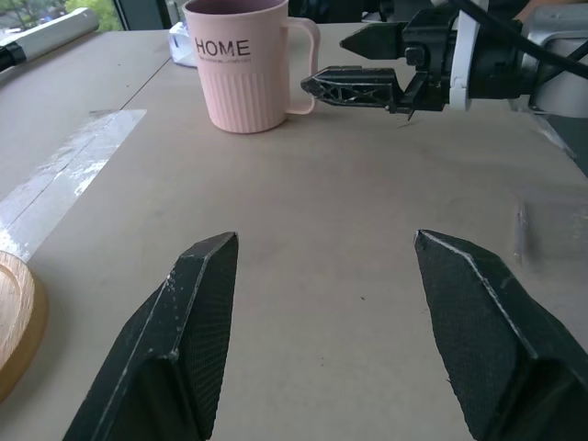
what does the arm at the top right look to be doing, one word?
Grasping

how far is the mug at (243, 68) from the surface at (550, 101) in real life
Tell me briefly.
Going straight from the surface at (550, 101) to the mug at (243, 68) covers 0.213 m.

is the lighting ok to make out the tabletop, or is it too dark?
It's fine, soft daylight leaves the tabletop clearly visible.

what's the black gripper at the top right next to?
It's next to the handle of a pink mug.

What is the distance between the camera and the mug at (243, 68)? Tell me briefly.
Looking through the camera, the mug at (243, 68) is about 0.286 m away.

